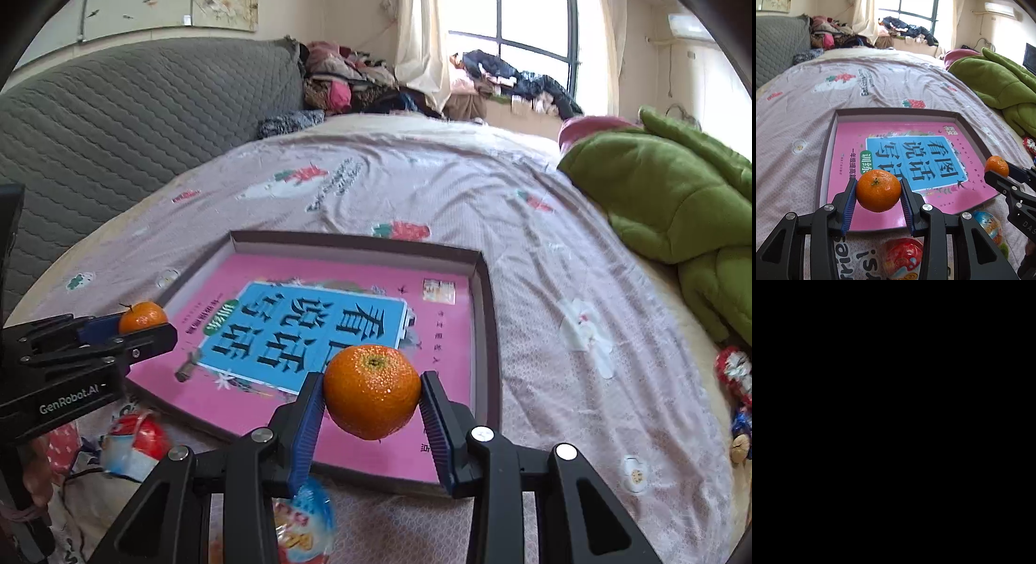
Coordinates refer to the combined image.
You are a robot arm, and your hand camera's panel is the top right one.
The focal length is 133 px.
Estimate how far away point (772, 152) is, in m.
0.19
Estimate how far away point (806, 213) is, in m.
0.14
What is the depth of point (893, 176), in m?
0.11
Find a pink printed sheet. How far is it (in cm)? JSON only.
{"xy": [796, 108], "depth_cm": 29.7}
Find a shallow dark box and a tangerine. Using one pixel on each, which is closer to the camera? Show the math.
Shallow dark box: pixel (895, 111), depth ≈ 27.9 cm
Tangerine: pixel (878, 190), depth ≈ 9.5 cm
Compare the depths: 9.5 < 27.9
Closer to the camera: tangerine
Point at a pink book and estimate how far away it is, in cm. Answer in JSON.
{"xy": [925, 151], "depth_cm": 23.1}
